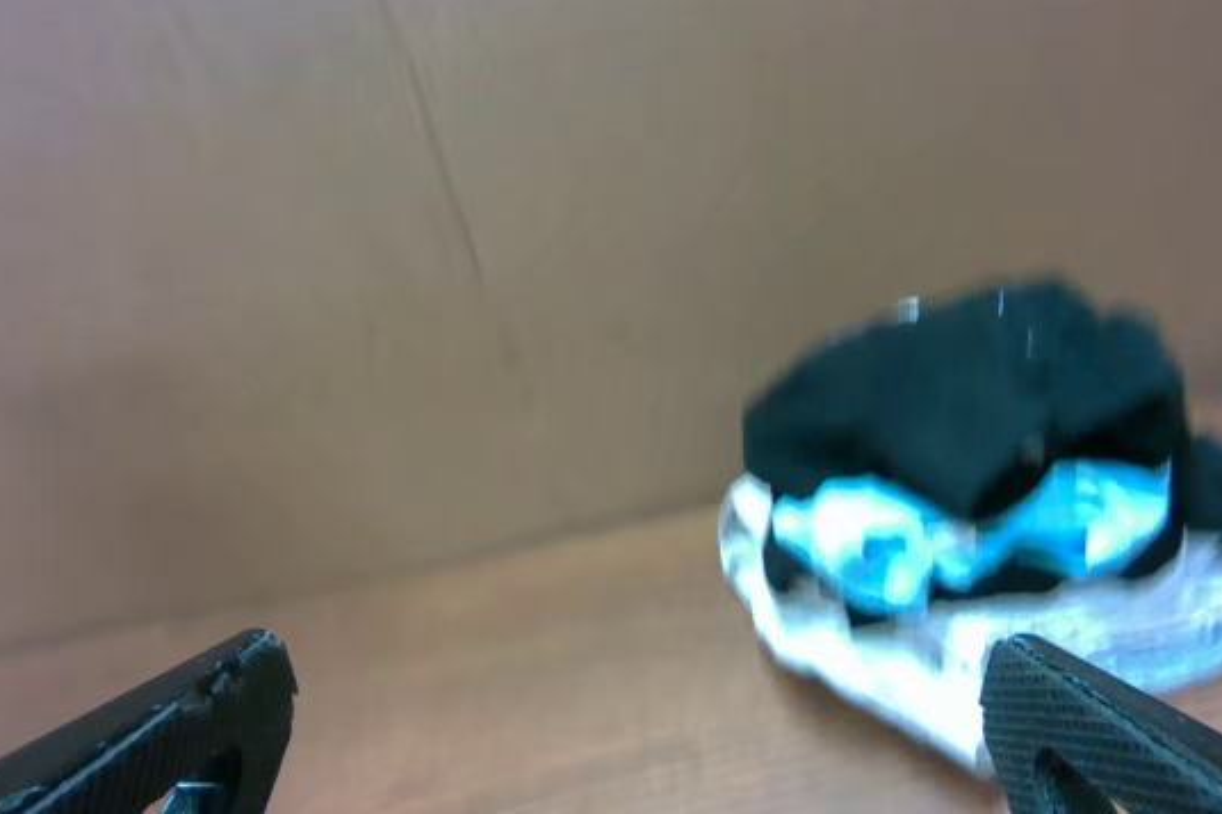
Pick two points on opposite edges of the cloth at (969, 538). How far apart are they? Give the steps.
Physical size ≈ 18.8 cm
Opposite edges: (792, 552), (1164, 523)
Size in the image = √((1164 − 792)² + (552 − 523)²) = 373 px
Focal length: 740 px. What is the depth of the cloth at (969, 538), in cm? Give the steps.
Depth = focal length × physical size ÷ size in the image = 740 × 18.8 ÷ 373 = 37.3 cm
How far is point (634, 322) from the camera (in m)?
0.60
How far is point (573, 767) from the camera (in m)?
0.46
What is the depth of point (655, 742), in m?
0.46
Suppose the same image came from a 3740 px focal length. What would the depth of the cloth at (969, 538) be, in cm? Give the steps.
Depth = focal length × physical size ÷ size in the image = 3740 × 18.8 ÷ 373 = 188.5 cm
